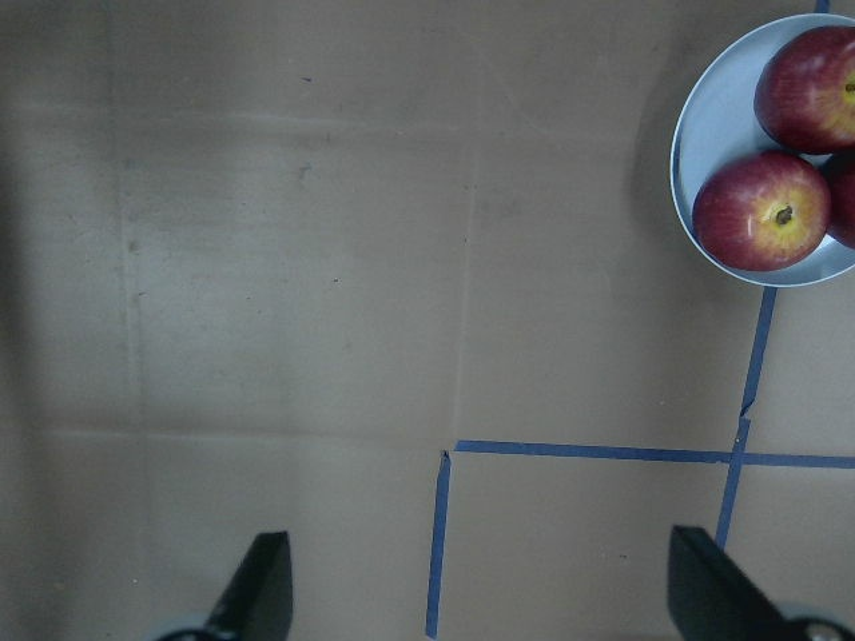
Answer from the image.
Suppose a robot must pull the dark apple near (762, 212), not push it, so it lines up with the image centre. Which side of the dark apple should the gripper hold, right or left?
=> Left
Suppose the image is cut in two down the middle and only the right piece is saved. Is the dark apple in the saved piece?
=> Yes
